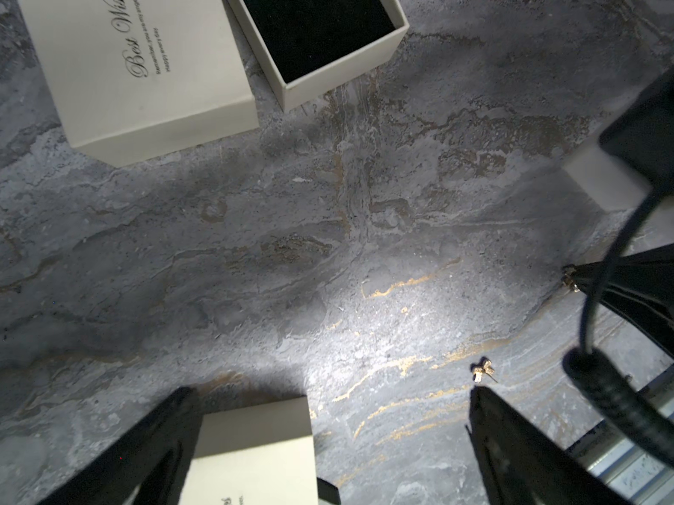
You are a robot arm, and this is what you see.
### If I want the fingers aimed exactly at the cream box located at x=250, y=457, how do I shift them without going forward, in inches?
Left 1.6 inches; down 2.2 inches

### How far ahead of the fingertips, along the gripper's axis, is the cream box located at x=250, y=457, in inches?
~0.6 inches

